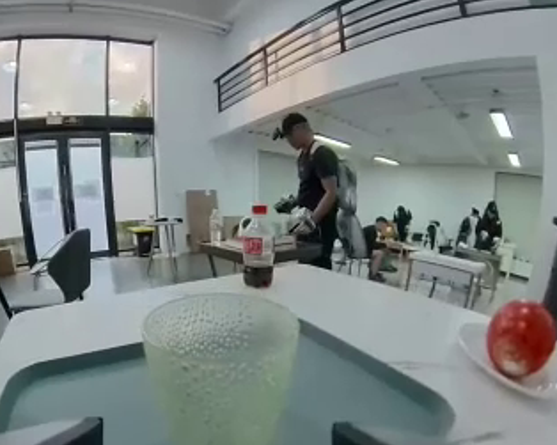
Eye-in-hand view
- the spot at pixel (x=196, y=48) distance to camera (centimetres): 551
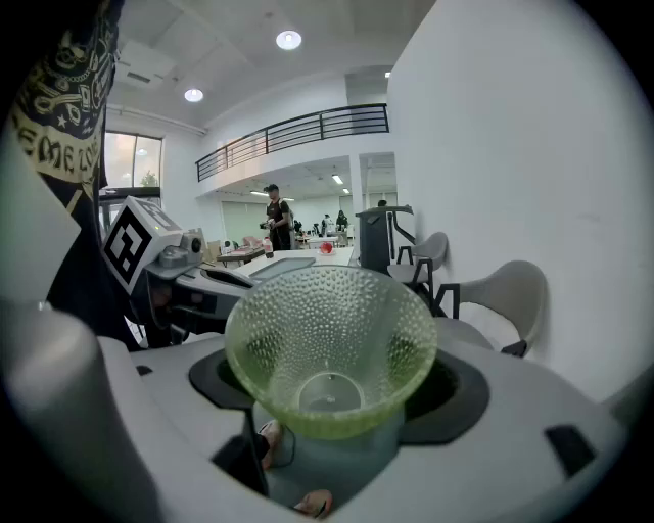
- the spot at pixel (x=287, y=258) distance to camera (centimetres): 99
